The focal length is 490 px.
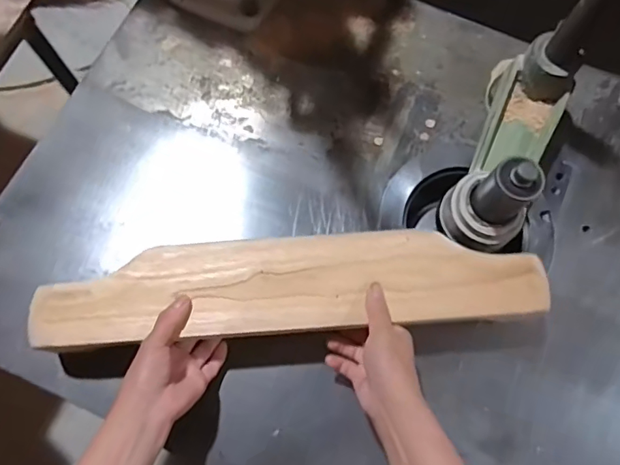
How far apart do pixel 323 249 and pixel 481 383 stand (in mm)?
233

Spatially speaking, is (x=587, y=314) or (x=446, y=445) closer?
(x=446, y=445)

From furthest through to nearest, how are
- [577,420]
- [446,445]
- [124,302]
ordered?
[577,420] → [124,302] → [446,445]

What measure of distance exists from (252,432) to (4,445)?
3.429 ft

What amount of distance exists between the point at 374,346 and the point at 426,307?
78 mm

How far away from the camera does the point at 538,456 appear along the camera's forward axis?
1.740 ft

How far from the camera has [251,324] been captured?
0.498m

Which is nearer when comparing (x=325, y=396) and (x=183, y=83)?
(x=325, y=396)

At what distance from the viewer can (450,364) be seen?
549 mm

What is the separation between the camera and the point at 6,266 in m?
0.569

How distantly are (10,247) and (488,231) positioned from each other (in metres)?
0.541

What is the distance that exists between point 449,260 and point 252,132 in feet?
0.977

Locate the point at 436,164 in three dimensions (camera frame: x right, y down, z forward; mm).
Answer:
(162, -87, 630)

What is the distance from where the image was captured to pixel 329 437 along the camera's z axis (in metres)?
0.530

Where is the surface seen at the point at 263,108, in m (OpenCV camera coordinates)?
(-0.061, -0.163, 0.646)

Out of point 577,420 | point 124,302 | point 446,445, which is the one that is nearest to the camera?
point 446,445

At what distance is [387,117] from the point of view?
64.8 cm

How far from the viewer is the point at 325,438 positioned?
528 mm

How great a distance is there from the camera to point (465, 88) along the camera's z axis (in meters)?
0.666

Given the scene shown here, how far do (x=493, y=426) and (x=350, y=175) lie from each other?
332mm

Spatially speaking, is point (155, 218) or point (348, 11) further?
point (348, 11)

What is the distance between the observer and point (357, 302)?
0.495 metres

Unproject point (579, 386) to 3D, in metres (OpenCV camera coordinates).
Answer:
(0.300, 0.171, 0.549)
